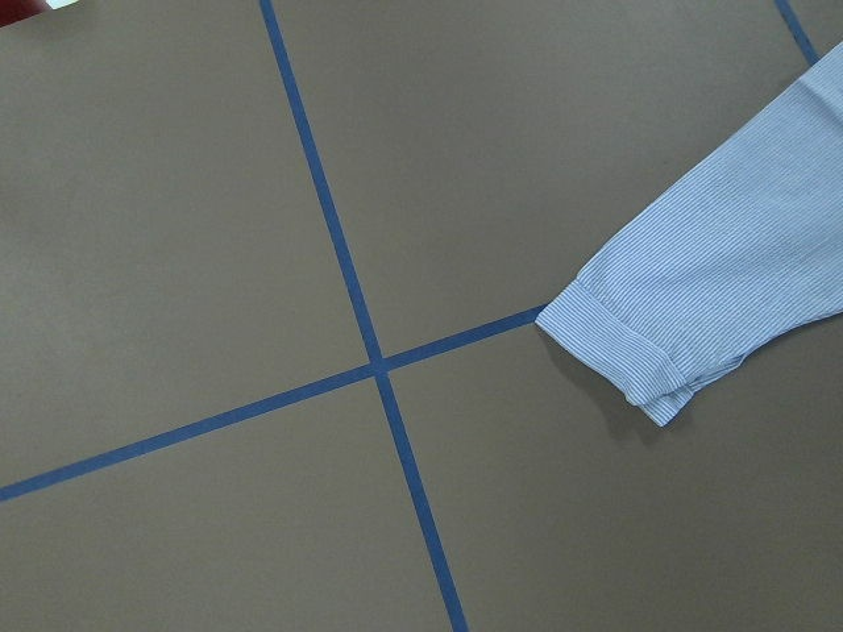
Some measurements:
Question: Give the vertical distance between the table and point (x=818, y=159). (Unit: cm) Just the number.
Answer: 0.0

